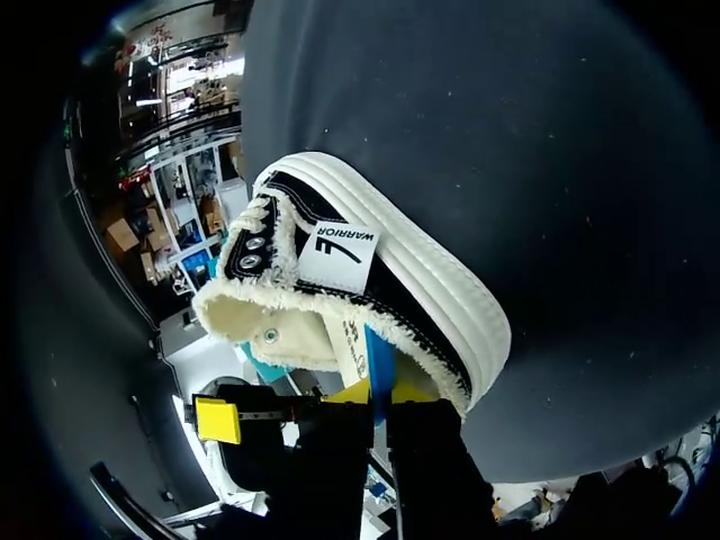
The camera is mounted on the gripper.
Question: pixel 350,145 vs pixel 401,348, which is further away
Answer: pixel 350,145

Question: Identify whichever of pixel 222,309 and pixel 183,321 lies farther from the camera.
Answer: pixel 183,321

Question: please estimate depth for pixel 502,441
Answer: ~13.6 cm

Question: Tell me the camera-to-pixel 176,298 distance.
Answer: ~280.0 cm

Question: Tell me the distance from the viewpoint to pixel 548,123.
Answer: ~5.3 cm

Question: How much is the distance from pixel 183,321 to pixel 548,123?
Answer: ~440.0 cm

